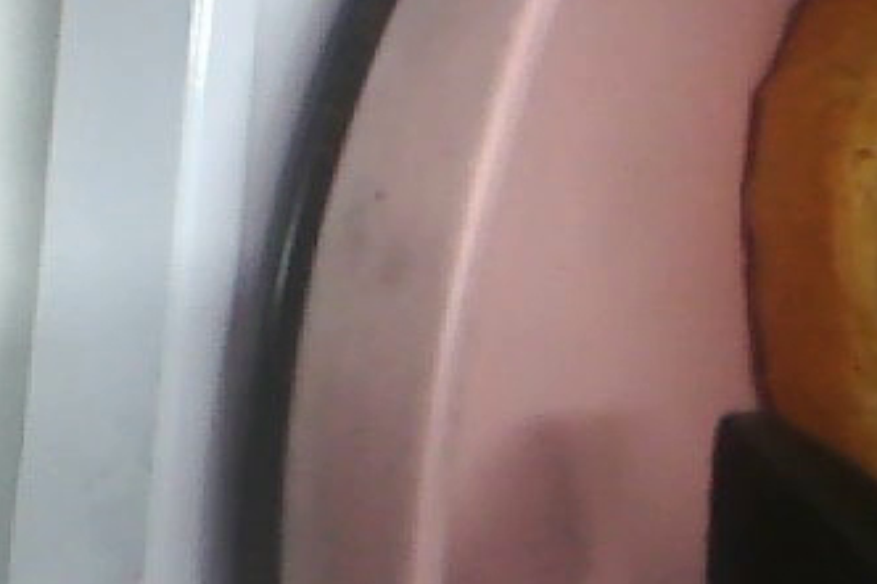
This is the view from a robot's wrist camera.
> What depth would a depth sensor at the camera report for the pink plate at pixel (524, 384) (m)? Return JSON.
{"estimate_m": 0.157}
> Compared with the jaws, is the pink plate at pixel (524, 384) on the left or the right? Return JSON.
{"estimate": "right"}
